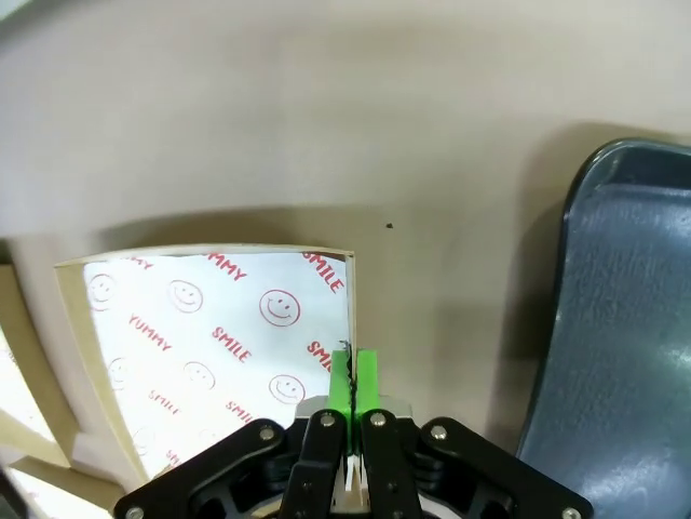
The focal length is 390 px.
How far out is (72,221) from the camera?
16.0 cm

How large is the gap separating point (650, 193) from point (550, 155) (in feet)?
0.17

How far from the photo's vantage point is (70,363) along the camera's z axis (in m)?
0.19

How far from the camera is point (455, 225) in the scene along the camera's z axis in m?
0.15

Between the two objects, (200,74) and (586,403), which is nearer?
(200,74)

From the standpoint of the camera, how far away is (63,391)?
0.20m

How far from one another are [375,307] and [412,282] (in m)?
0.02

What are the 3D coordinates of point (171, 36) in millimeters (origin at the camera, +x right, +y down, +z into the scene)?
(-71, -94, 129)

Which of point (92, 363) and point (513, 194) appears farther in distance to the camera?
point (92, 363)

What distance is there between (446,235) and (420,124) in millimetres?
44

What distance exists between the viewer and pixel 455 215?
149mm

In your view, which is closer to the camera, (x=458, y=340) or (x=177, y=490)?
(x=177, y=490)

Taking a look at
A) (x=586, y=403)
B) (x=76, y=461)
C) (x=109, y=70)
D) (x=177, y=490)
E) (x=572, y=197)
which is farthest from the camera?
(x=76, y=461)

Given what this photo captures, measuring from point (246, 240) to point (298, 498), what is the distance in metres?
0.11

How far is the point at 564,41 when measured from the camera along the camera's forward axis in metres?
0.12

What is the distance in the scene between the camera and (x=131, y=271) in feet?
0.53

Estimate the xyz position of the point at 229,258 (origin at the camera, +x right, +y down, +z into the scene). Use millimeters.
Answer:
(-47, -4, 153)

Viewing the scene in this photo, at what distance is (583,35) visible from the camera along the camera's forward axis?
117 mm

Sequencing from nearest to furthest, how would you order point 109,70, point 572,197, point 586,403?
point 572,197, point 109,70, point 586,403

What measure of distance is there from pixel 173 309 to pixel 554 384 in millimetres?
183

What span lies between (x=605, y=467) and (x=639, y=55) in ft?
0.77

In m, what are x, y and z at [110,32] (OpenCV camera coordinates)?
(-0.103, -0.103, 0.128)

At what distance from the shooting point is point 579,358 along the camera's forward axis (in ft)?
0.53
